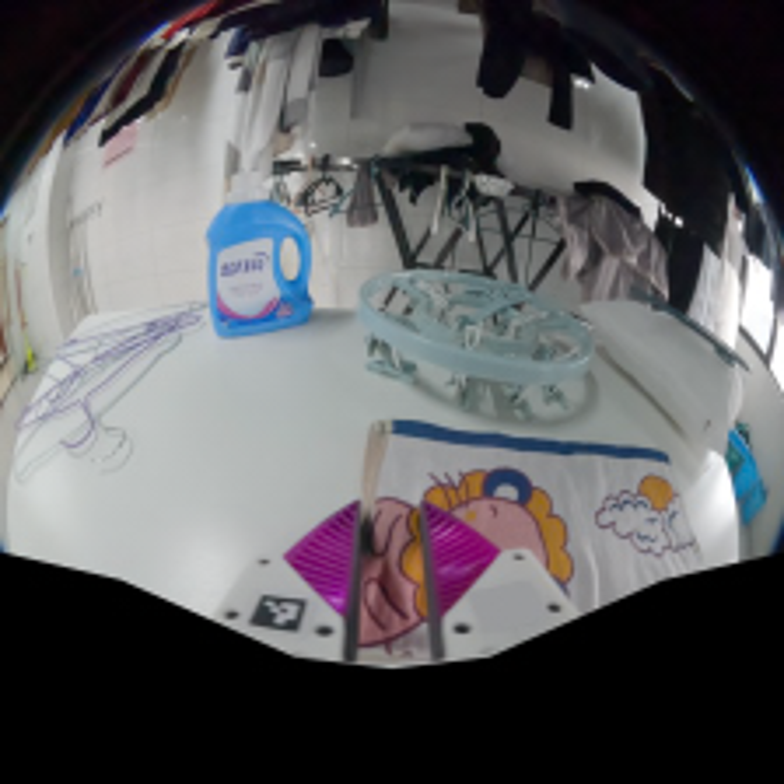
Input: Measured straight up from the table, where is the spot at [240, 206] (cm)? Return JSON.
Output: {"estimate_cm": 18.4}
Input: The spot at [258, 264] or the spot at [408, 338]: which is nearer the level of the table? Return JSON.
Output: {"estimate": "spot at [408, 338]"}
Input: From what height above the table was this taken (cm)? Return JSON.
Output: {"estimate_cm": 19.1}
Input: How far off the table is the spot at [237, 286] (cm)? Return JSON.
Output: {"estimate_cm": 7.3}
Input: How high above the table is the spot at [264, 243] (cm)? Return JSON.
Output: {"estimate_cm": 12.8}
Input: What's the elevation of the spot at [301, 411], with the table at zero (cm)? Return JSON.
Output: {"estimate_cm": 0.0}
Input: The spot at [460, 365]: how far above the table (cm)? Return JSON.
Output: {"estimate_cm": 5.6}
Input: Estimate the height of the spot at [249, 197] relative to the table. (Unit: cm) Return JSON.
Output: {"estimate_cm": 19.5}
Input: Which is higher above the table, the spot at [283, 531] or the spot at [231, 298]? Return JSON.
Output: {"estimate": "spot at [231, 298]"}
